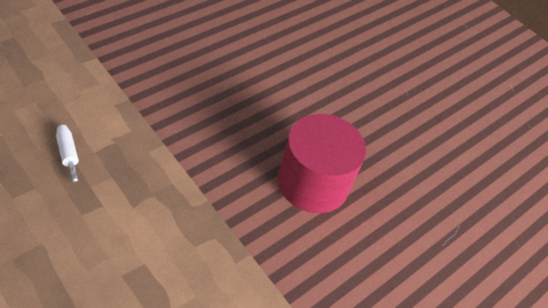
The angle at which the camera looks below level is 51°.
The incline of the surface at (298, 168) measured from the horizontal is 90°.
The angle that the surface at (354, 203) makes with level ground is 0°.
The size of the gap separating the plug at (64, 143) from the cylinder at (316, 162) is 14.4 cm.
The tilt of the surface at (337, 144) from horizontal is 0°.
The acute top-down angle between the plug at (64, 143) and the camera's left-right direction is 68°.
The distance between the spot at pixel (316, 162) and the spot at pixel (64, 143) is 18.0 cm.
